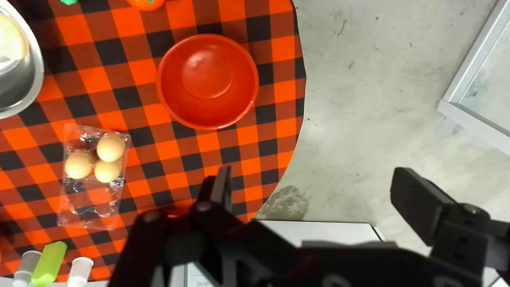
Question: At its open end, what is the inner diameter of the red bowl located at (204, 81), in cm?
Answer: 14.7 cm

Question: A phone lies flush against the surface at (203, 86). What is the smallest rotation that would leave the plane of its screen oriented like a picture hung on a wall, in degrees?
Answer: 88 degrees

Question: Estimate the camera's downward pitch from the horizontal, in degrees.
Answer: 58 degrees

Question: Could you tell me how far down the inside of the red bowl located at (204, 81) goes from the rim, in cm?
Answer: 5.3 cm

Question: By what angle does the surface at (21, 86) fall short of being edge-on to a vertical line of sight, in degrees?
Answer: 35 degrees

